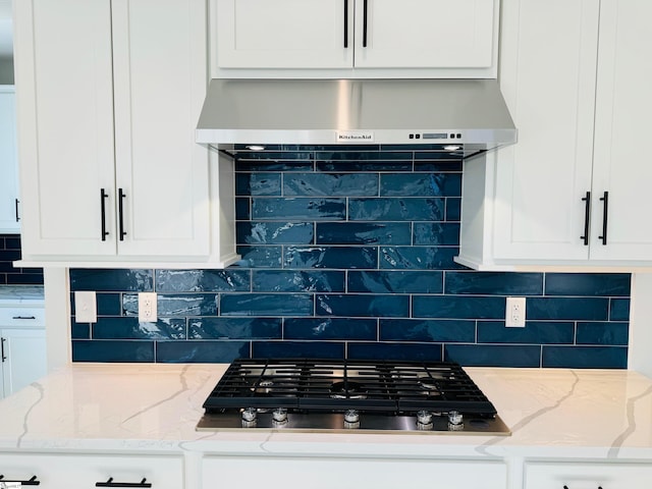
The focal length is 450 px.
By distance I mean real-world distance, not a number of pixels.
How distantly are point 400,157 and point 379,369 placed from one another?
883mm

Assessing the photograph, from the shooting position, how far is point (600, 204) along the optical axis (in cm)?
158

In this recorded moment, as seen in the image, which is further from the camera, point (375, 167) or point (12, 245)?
point (12, 245)

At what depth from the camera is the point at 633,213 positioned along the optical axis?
5.17ft

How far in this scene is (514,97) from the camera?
1.56 m

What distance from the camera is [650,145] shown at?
5.11 ft

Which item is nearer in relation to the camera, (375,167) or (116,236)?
(116,236)

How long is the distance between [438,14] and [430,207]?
0.75m

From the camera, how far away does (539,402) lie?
1.60 metres

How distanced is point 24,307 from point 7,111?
4.86 feet

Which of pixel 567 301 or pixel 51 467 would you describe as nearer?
pixel 51 467

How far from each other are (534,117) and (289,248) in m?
1.07

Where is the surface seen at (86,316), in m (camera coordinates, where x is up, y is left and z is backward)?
(-0.31, 1.05, -1.98)

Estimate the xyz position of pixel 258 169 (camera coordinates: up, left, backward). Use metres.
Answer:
(0.32, 0.29, -1.94)

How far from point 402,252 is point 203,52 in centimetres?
110

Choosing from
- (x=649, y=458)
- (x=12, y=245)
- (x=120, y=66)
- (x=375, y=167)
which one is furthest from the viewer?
(x=12, y=245)

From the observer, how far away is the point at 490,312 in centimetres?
196

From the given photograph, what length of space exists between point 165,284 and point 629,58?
6.42ft

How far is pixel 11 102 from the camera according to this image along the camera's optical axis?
3.41m

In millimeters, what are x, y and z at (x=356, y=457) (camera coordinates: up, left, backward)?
(-639, -90, -1354)

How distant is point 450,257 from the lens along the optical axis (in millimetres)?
1949

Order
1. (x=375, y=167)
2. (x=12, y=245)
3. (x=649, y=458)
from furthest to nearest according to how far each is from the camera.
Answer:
(x=12, y=245), (x=375, y=167), (x=649, y=458)

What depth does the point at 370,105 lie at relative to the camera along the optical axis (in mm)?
1478
